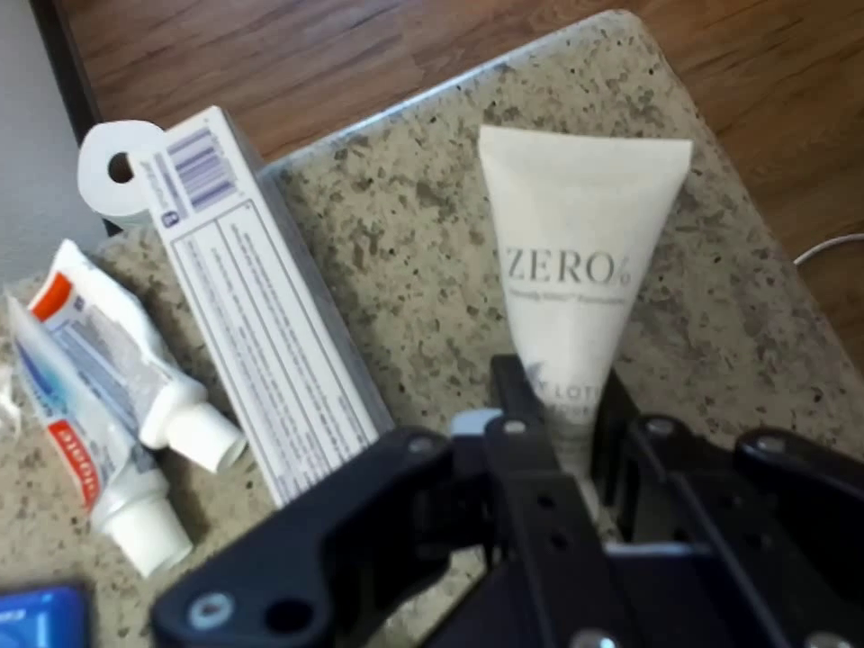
**Which way must the camera pan, right or left, for the white tube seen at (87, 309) to leave the frame without ever passing the middle?**
Right

**In a right-to-left scan of the image, is the white tube met before or after the midpoint?**
After

